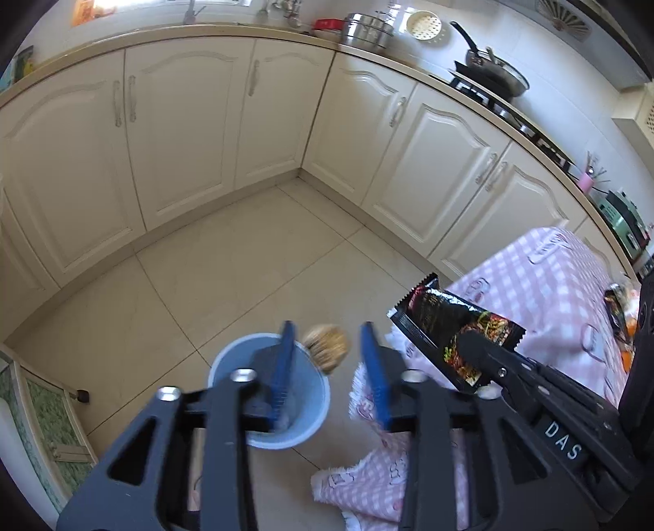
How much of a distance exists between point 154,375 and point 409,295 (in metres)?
0.744

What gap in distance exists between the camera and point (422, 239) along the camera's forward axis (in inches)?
41.39

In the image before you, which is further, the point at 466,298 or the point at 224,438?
the point at 466,298

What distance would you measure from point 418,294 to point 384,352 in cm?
8.2

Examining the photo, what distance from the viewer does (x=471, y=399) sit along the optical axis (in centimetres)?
6.3

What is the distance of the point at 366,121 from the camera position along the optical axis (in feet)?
3.016

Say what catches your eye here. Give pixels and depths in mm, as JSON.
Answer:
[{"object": "black snack wrapper", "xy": [453, 327], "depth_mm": 137}]

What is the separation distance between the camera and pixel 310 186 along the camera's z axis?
1.302 meters

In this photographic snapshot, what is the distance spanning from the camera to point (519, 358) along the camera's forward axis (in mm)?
97

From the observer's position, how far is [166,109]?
0.509m

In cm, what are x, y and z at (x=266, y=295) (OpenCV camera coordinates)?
(-20.4, 10.2, 84.2)

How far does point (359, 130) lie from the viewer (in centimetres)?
96.0

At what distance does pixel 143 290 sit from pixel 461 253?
1225mm

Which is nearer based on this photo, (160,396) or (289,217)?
(160,396)

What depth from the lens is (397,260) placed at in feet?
3.731

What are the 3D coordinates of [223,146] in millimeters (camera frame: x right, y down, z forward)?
(-375, -437, 796)

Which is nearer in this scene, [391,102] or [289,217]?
[391,102]

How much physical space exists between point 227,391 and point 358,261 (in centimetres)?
101.0
